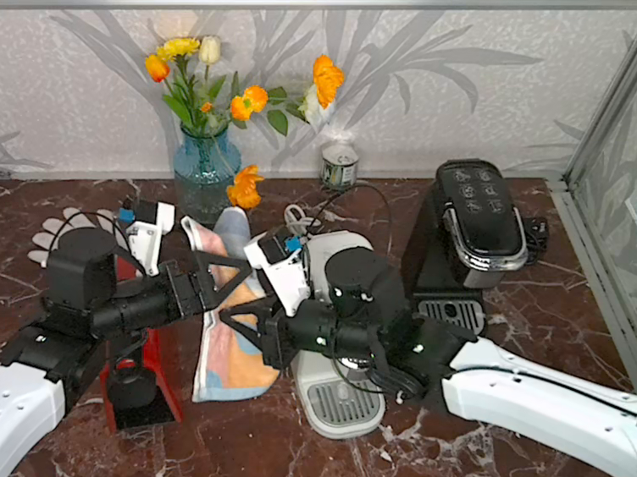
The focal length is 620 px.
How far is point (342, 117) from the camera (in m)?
1.178
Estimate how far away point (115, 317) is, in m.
0.662
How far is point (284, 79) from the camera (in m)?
1.108
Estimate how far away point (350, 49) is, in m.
1.068
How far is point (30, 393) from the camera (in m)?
0.539
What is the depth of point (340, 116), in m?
1.176
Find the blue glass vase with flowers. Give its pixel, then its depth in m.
(209, 181), 1.078 m
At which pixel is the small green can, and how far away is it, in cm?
(340, 164), 118.0 cm
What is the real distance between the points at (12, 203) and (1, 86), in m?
0.224
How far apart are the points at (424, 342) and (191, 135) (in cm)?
58.6
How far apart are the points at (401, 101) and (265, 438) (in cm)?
64.8
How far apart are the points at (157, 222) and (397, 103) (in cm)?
62.0
